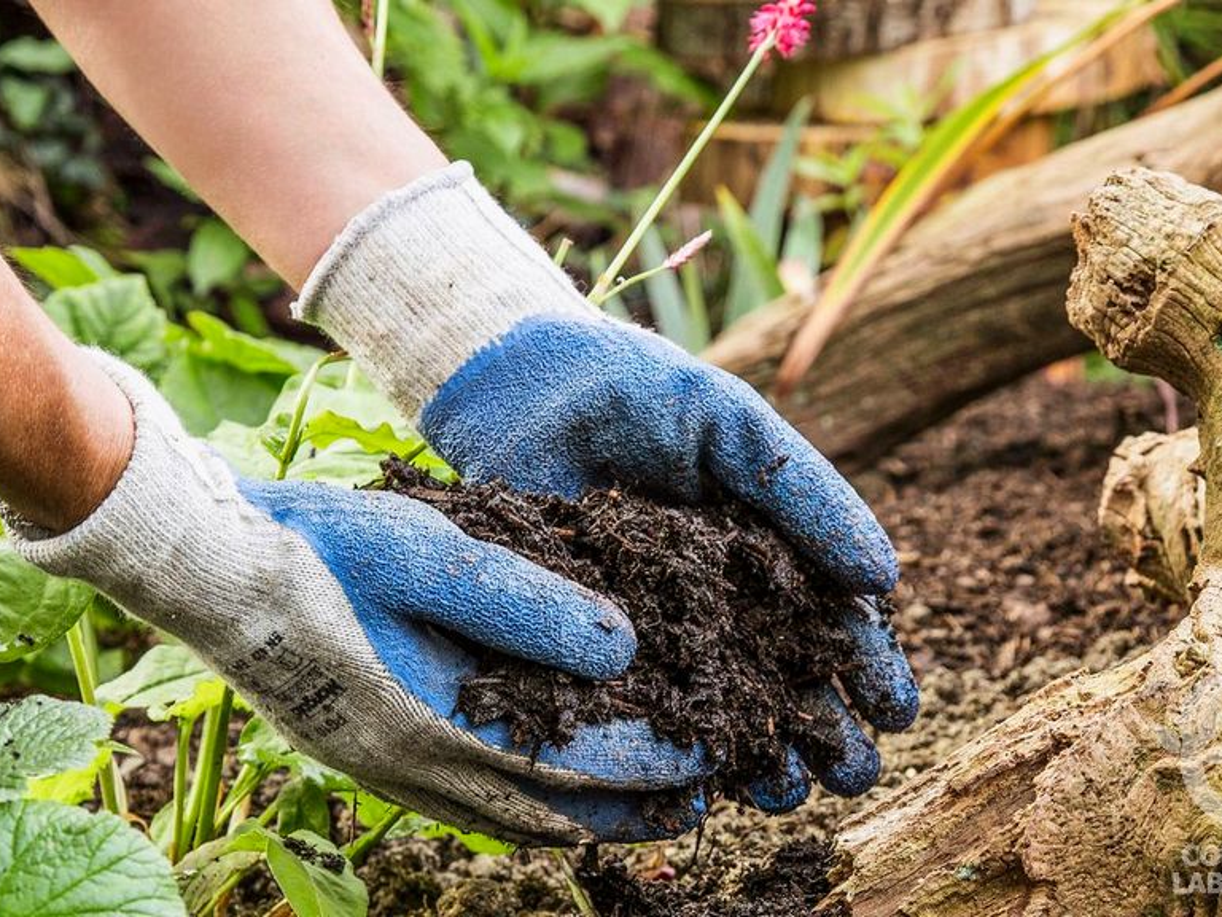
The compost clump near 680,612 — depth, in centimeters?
Looks like 65.8 centimetres.
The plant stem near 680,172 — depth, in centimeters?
Looks like 74.5 centimetres.
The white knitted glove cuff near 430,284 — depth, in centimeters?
Looks like 72.3 centimetres.
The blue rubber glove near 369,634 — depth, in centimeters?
Looks like 63.9 centimetres.
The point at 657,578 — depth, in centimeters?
Looks like 65.8 centimetres.
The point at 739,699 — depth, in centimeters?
Looks like 65.3 centimetres.
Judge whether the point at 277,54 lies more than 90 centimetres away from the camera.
No.
